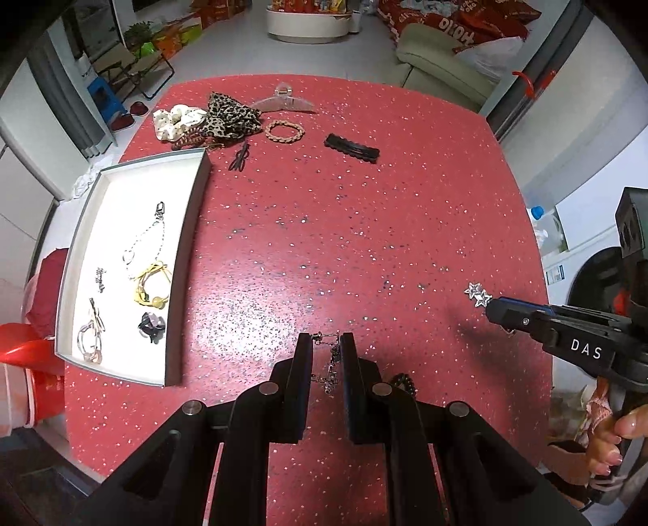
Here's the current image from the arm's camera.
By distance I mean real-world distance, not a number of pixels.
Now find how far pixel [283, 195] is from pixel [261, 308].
I get 14.3 centimetres.

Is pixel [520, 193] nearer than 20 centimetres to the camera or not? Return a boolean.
False

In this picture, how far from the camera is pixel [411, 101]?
I'd say 40.8 centimetres.

